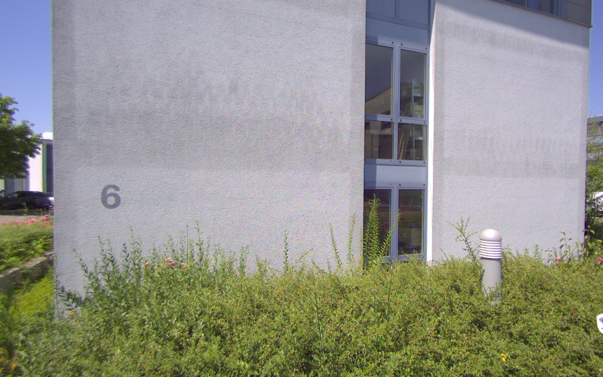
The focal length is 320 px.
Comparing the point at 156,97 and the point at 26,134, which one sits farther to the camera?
the point at 26,134

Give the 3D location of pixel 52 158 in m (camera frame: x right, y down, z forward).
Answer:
(-4.01, -0.47, 5.15)

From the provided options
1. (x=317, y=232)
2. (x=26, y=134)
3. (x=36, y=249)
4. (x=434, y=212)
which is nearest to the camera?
(x=317, y=232)

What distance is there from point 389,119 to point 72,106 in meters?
6.22

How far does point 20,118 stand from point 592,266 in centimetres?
2929

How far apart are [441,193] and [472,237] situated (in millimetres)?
1499

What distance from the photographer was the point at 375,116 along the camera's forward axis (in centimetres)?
726

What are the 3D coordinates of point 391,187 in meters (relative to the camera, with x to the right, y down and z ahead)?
(2.13, -0.02, 7.47)

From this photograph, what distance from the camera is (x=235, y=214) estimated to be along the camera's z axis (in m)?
6.13

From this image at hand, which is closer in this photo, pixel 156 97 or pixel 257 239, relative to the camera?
pixel 156 97

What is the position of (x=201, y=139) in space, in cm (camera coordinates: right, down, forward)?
(-185, -87, 591)

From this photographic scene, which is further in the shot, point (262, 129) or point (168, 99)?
point (262, 129)

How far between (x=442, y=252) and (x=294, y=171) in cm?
433

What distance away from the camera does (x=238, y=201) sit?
6.16 m

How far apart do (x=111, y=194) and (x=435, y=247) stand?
23.2ft

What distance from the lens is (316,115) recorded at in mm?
6655

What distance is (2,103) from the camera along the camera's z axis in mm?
21509

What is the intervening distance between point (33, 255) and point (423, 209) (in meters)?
10.1

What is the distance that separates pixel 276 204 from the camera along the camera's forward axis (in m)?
6.43

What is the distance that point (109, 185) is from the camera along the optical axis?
5413 mm

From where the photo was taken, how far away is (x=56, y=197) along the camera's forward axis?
5.19 m

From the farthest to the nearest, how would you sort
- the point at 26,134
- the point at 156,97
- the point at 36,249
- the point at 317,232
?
1. the point at 26,134
2. the point at 36,249
3. the point at 317,232
4. the point at 156,97

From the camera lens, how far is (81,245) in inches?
209
